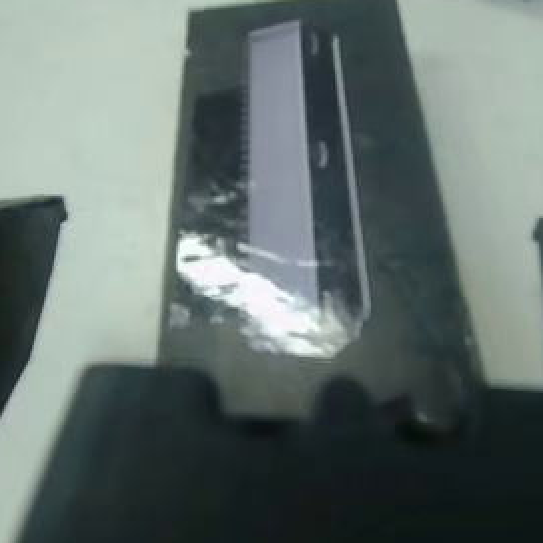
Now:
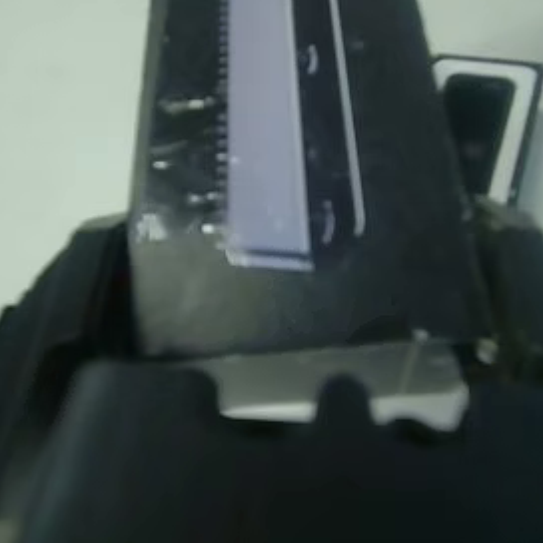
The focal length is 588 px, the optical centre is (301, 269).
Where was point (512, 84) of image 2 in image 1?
out of view
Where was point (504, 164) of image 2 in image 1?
out of view
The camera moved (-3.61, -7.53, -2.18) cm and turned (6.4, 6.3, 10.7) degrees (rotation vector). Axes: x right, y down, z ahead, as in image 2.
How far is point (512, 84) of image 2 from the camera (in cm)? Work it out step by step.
In image 1: out of view, so can't triangulate
Depth by eye ≈ 24.0 cm
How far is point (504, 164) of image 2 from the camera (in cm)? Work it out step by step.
In image 1: out of view, so can't triangulate
Depth by eye ≈ 21.5 cm
